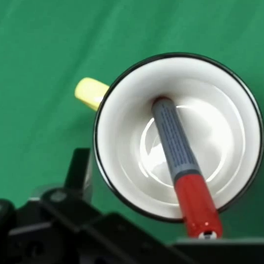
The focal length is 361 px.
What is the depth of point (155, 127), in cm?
23.5
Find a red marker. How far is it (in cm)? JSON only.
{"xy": [197, 202], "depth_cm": 16.8}
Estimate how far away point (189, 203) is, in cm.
16.9
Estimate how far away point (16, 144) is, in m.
0.316
